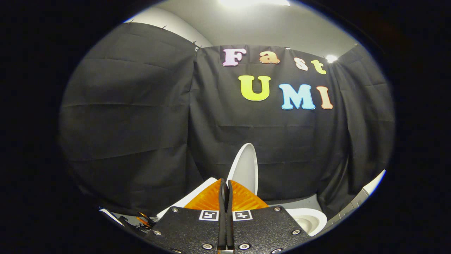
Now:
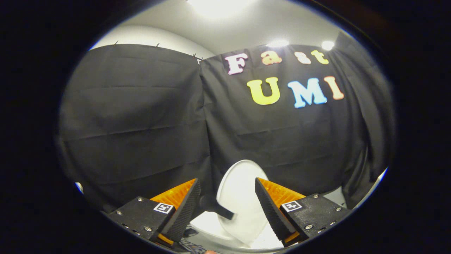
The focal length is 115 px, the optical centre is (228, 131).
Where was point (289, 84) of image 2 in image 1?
[280, 86]
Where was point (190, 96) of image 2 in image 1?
[179, 80]
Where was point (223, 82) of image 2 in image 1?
[215, 71]
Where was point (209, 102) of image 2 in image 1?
[196, 88]
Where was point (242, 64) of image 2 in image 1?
[239, 58]
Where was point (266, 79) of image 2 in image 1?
[259, 77]
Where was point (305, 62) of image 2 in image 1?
[302, 68]
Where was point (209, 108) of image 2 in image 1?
[195, 94]
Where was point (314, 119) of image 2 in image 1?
[299, 123]
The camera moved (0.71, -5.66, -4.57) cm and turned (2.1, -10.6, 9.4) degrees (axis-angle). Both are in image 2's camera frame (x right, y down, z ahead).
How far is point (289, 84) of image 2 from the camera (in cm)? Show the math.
Same point in image 1: (280, 86)
Lens distortion: too large to triangulate
Depth by eye: about 101.7 cm
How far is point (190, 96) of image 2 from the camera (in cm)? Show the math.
Same point in image 1: (179, 80)
Lens distortion: too large to triangulate
Depth by eye: about 111.6 cm
